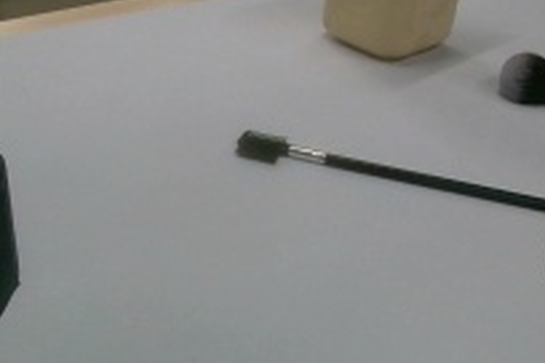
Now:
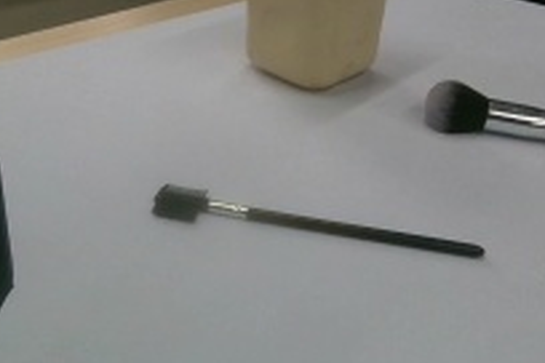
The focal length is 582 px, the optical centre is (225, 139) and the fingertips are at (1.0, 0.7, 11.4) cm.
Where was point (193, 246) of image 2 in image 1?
[273, 184]
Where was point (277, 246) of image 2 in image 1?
[353, 192]
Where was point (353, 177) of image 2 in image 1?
[427, 136]
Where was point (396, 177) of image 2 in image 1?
[469, 139]
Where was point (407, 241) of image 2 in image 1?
[482, 193]
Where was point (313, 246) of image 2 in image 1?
[388, 192]
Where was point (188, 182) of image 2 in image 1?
[268, 129]
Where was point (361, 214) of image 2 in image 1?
[436, 167]
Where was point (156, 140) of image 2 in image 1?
[236, 93]
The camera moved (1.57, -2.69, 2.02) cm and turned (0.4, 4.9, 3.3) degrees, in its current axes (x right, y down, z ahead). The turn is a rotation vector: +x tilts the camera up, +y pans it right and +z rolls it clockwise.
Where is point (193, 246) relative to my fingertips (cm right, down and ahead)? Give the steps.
Same point in image 1: (273, 184)
Lens distortion: small
Without the rotation = (273, 184) rotated by (-0.4, -4.9, -3.3) degrees = (226, 187)
Parallax in y = 187 - 246 = -59 px
Pixels from centre = 187 - 139 = 48 px
Depth = (focal length × move down - pixels from centre × move ahead) / parallax = (582 × (-2.69) - 48 × 2.02) / (-59) = (-1565.58 - 96.96) / (-59) = -1662.54 / (-59) = 28.2 cm
Right of the camera = (x - centre x) × depth / focal length = (193 - 225) × 28.2 / 582 = -1.6 cm
Down from the camera = (y - centre y) × depth / focal length = (246 - 139) × 28.2 / 582 = 5.2 cm
From the fingertips = (right, down, depth) - fingertips = (-1.6, 5.2, 28.2) - (1.0, 0.7, 11.4) = (-2.6, 4.5, 16.8) cm
Is that point where the fingertips would close? no
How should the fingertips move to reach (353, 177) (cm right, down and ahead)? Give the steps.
Same point in image 1: (427, 136)
Lens distortion: small
Without the rotation = (427, 136) rotated by (-0.4, -4.9, -3.3) degrees = (372, 130)
Parallax in y = 130 - 177 = -47 px
Pixels from centre = 130 - 139 = -9 px
Depth = (focal length × move down - pixels from centre × move ahead) / parallax = (582 × (-2.69) - (-9) × 2.02) / (-47) = (-1565.58 - (-18.18)) / (-47) = -1547.4 / (-47) = 32.9 cm
Right of the camera = (x - centre x) × depth / focal length = (353 - 225) × 32.9 / 582 = 7.2 cm
Down from the camera = (y - centre y) × depth / focal length = (177 - 139) × 32.9 / 582 = 2.1 cm
From the fingertips = (right, down, depth) - fingertips = (7.2, 2.1, 32.9) - (1.0, 0.7, 11.4) = (6.2, 1.4, 21.5) cm
Is that point where the fingertips would close? no
